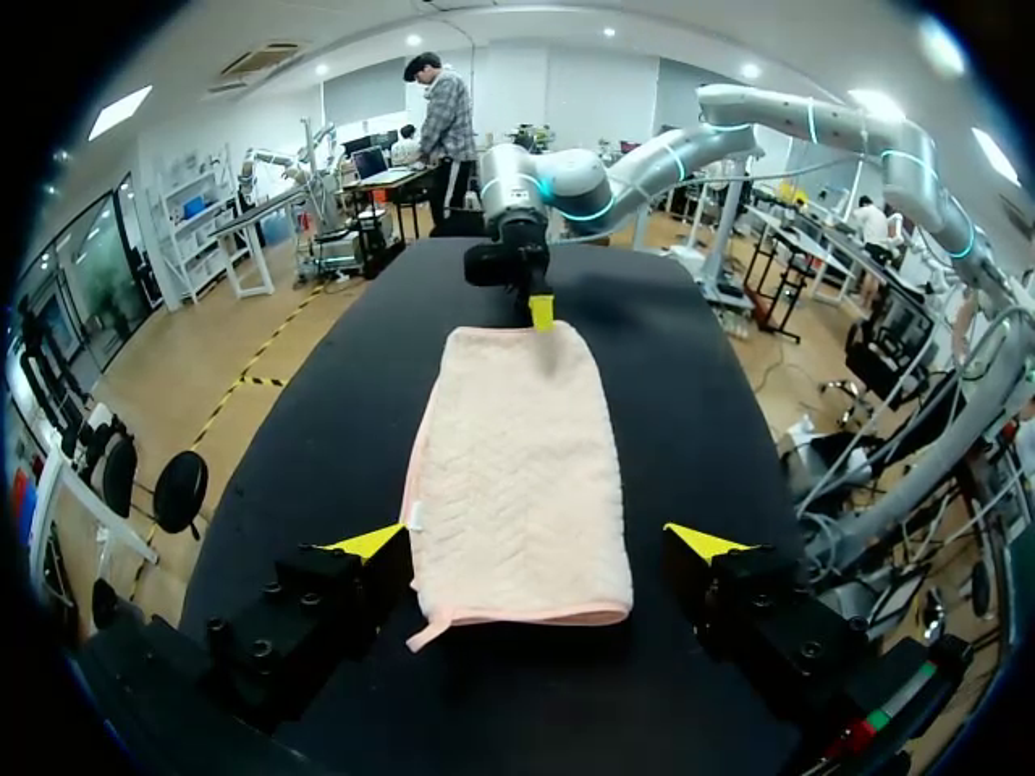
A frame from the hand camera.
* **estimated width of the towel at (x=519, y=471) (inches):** 8.0
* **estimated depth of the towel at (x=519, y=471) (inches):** 12.0
